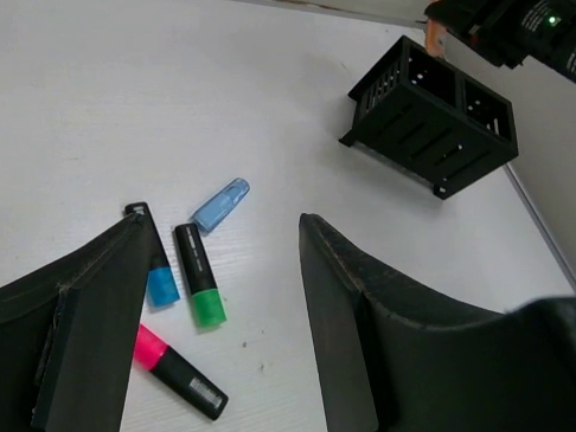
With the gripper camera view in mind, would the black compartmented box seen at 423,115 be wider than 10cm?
yes
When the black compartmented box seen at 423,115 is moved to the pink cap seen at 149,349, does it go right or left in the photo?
left
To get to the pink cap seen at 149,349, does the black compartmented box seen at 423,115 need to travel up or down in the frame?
down
